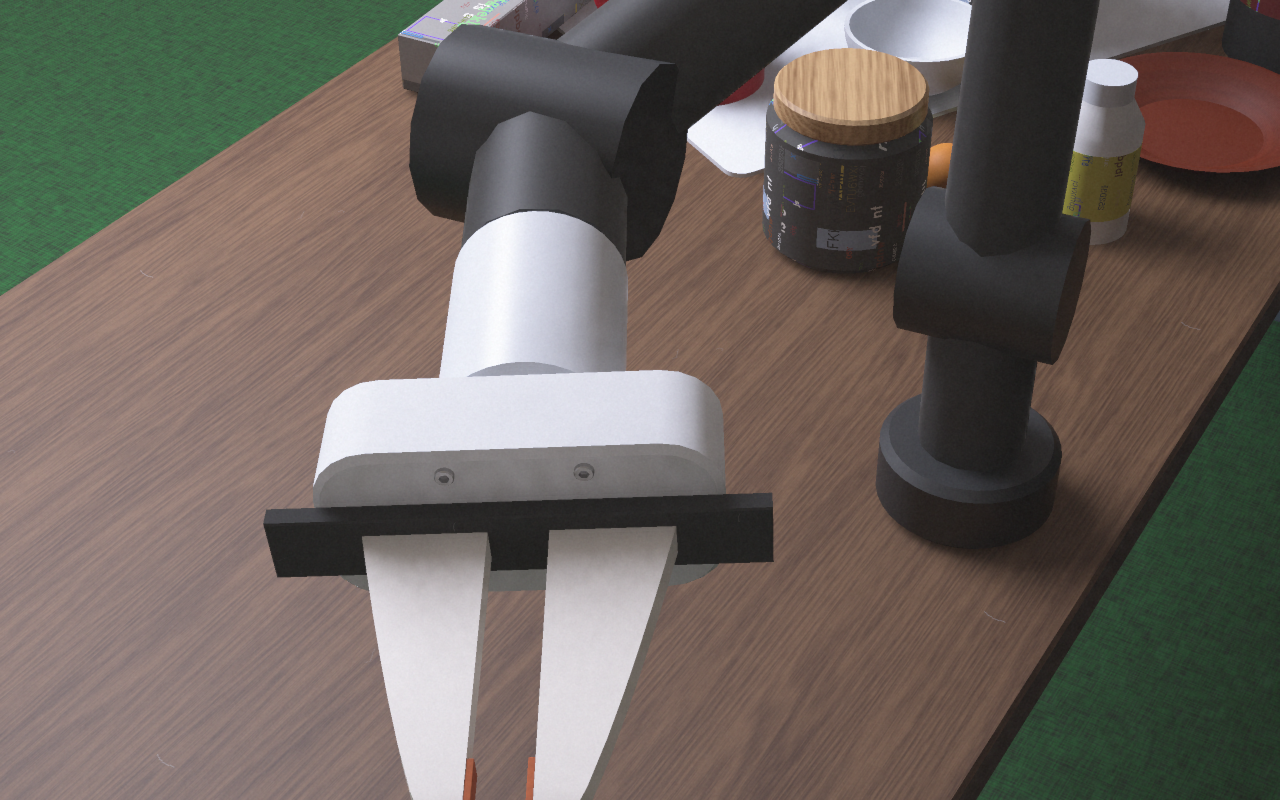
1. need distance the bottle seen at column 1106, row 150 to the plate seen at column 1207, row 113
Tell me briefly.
approx 6.9 inches
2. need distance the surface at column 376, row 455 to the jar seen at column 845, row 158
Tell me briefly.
approx 22.2 inches
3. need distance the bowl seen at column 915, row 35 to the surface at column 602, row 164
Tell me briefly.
approx 27.2 inches
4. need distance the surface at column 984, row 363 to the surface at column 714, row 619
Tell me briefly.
approx 6.3 inches
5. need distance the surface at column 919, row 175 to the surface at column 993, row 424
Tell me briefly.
approx 8.6 inches
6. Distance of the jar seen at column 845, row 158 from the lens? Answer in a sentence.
Its depth is about 38.4 inches.
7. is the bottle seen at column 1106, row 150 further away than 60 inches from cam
no
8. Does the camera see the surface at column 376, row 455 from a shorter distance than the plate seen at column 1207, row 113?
yes
